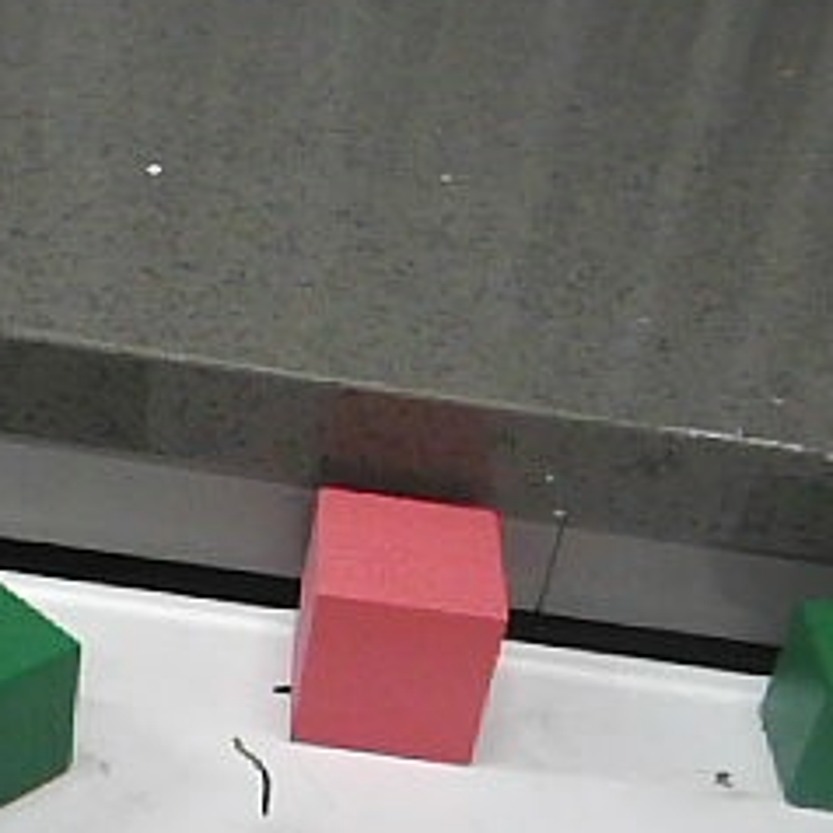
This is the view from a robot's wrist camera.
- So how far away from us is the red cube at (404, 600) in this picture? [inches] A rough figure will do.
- 20in
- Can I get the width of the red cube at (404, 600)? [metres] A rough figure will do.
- 0.06m
